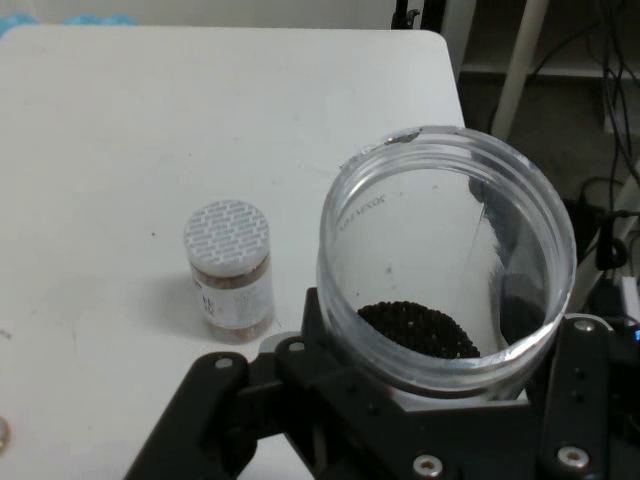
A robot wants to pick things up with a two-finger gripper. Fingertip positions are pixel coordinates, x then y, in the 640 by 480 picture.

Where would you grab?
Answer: [[175, 265], [283, 248]]

